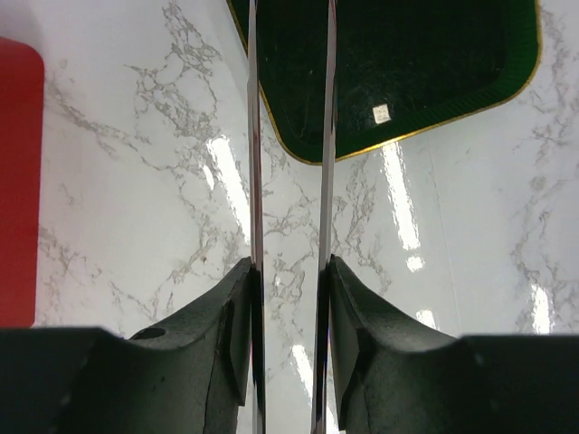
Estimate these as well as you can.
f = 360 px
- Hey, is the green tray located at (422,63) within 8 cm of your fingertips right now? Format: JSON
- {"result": false}
